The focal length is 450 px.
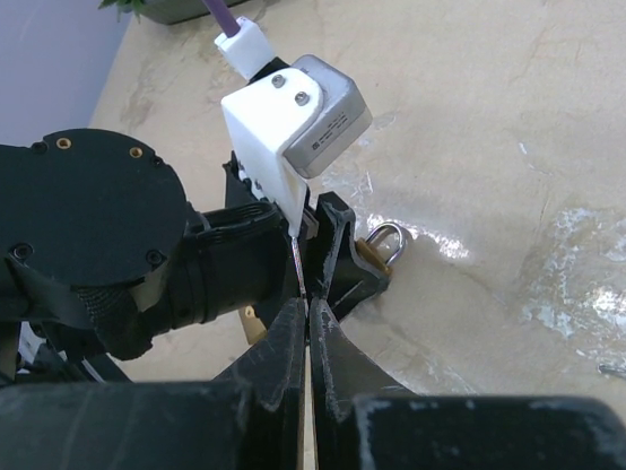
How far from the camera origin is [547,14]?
0.305 meters

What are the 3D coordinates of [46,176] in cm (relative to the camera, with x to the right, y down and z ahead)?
(-8.8, -1.9, 14.7)

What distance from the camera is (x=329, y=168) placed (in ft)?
1.268

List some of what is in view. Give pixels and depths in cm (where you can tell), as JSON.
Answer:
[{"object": "held padlock", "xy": [370, 255]}, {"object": "key", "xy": [298, 269], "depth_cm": 22.7}]

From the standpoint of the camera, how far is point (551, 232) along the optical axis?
26.6cm

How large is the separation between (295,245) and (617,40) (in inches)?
9.32

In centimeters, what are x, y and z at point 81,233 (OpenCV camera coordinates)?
(-7.5, -0.1, 14.3)

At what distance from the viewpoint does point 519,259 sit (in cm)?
27.3

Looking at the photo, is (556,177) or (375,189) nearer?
(556,177)

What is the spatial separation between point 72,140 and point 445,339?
0.780 feet

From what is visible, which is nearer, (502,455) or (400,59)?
(502,455)

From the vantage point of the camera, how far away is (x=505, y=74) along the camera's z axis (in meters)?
0.311

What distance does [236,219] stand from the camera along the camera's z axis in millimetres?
217

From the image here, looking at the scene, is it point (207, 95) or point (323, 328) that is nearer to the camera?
point (323, 328)

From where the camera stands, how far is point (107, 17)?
28.75 inches

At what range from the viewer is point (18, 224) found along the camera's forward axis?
0.450ft

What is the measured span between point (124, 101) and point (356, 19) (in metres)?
0.411

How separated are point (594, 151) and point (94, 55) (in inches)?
29.12
